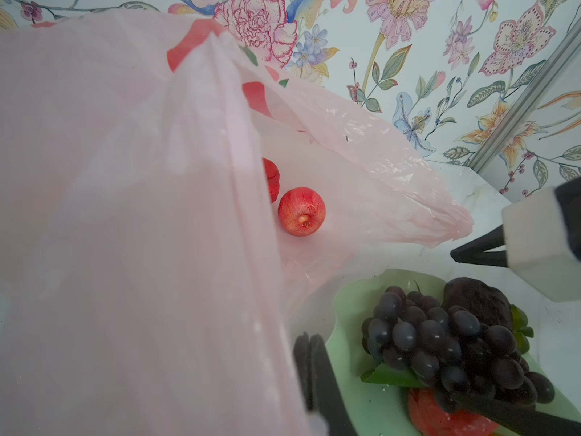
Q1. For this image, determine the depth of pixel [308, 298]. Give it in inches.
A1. Around 10.7 inches.

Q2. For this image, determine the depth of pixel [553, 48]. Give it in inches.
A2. Around 22.3 inches.

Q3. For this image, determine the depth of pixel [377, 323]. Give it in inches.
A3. Around 7.4 inches.

